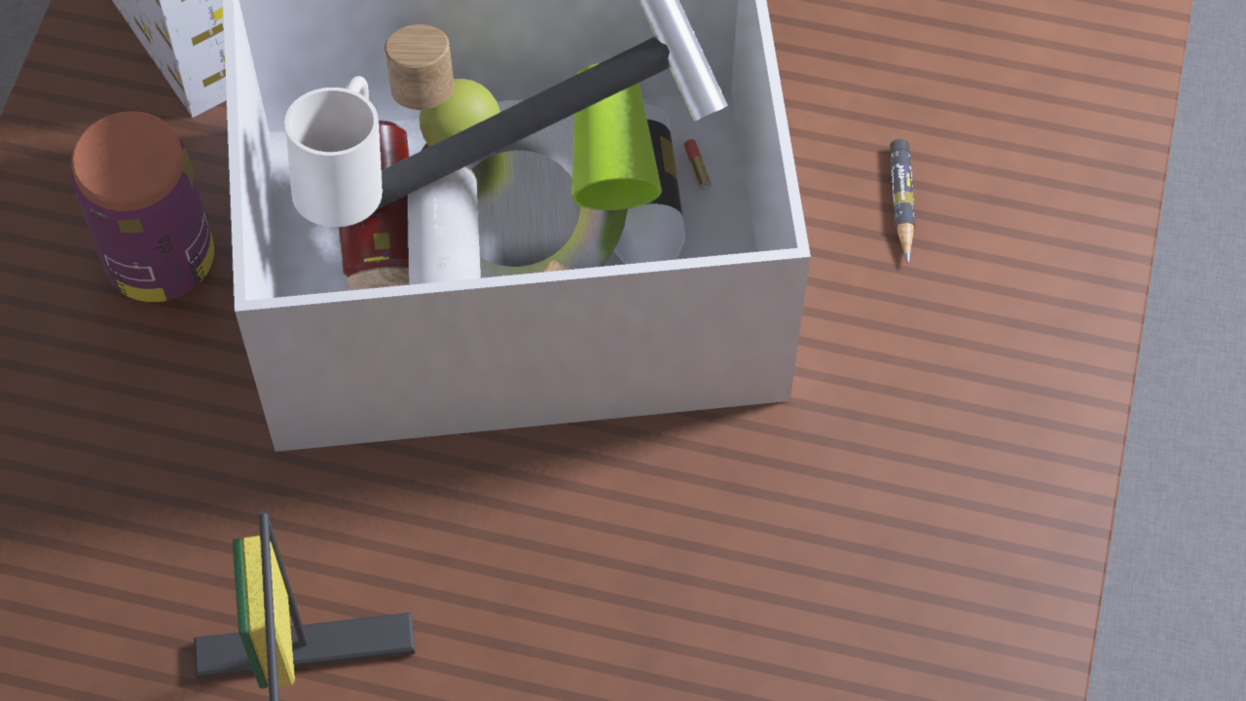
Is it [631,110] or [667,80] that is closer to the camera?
[631,110]

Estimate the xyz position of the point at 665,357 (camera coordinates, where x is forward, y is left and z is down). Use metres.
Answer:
(1.769, -0.031, 0.005)

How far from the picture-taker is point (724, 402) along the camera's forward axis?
184.4cm

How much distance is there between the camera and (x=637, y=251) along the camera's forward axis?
1861mm

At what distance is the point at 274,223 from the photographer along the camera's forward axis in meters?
1.93

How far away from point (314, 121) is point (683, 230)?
0.31 meters

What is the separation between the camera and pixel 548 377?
1775 millimetres

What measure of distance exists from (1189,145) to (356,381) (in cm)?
154.3

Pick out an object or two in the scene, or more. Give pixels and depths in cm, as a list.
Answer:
- cylinder (420, 66): 179.9 cm
- battery (697, 164): 194.2 cm

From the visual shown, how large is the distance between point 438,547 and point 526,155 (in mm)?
329

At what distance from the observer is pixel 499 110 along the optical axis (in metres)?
1.87

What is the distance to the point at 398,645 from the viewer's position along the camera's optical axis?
1744mm

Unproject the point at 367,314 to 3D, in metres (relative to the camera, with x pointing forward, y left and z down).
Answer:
(1.664, 0.178, -0.025)

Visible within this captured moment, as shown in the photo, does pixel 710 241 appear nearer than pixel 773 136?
No

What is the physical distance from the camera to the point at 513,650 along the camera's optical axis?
175.5 centimetres

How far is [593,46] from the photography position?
75.30 inches

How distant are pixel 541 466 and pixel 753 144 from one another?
302mm
